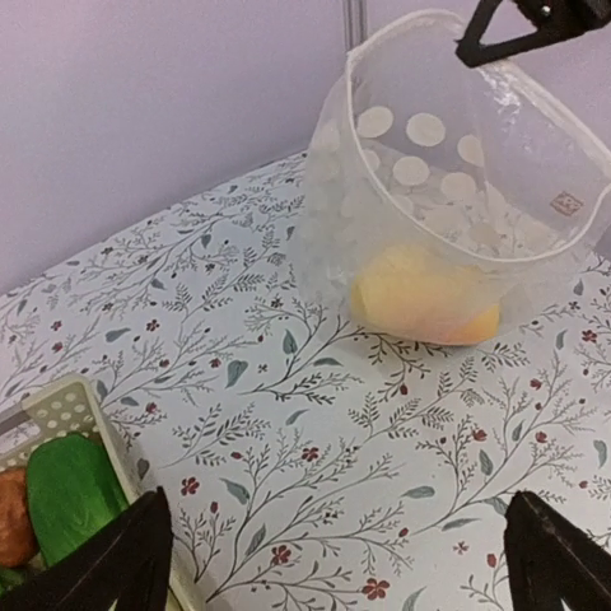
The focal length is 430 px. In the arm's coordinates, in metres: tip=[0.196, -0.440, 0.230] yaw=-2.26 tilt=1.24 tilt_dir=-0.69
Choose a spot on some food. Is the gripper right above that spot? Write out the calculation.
Food: at (5, 528)
Where the gripper would land: (344, 606)
Offset right in the picture ~ -0.264 m
Offset up in the picture ~ 0.016 m
Picture right, in the arm's axes = (cos(yaw), sin(yaw)) = (cos(-2.26), sin(-2.26)) = (-0.636, -0.772)
Picture up, in the arm's axes = (-sin(yaw), cos(yaw)) = (0.772, -0.636)
Move = offset right * picture right + offset up * picture up = -0.264 * (-0.636, -0.772) + 0.016 * (0.772, -0.636) = (0.180, 0.194) m
Goal = tip + move = (0.196, -0.440) + (0.180, 0.194) = (0.376, -0.246) m
Length of the move = sqrt(0.180**2 + 0.194**2) = 0.265 m
Lined up (within 0.02 m)? 0.265 >= 0.02, so no
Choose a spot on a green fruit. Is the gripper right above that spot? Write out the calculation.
Green fruit: at (74, 489)
Where the gripper would land: (344, 606)
Offset right in the picture ~ -0.186 m
Offset up in the picture ~ 0.053 m
Picture right, in the arm's axes = (cos(yaw), sin(yaw)) = (cos(-2.26), sin(-2.26)) = (-0.636, -0.772)
Picture up, in the arm's axes = (-sin(yaw), cos(yaw)) = (0.772, -0.636)
Move = offset right * picture right + offset up * picture up = -0.186 * (-0.636, -0.772) + 0.053 * (0.772, -0.636) = (0.159, 0.110) m
Goal = tip + move = (0.196, -0.440) + (0.159, 0.110) = (0.355, -0.330) m
Length of the move = sqrt(0.159**2 + 0.110**2) = 0.193 m
Lined up (within 0.02 m)? 0.193 >= 0.02, so no
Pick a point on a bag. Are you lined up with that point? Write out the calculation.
Bag: at (461, 194)
Where the gripper would land: (344, 606)
Offset right in the picture ~ 0.088 m
Offset up in the picture ~ 0.232 m
Picture right, in the arm's axes = (cos(yaw), sin(yaw)) = (cos(-2.26), sin(-2.26)) = (-0.636, -0.772)
Picture up, in the arm's axes = (-sin(yaw), cos(yaw)) = (0.772, -0.636)
Move = offset right * picture right + offset up * picture up = 0.088 * (-0.636, -0.772) + 0.232 * (0.772, -0.636) = (0.123, -0.215) m
Goal = tip + move = (0.196, -0.440) + (0.123, -0.215) = (0.319, -0.655) m
Length of the move = sqrt(0.123**2 + (-0.215)**2) = 0.248 m
Lined up (within 0.02 m)? 0.248 >= 0.02, so no
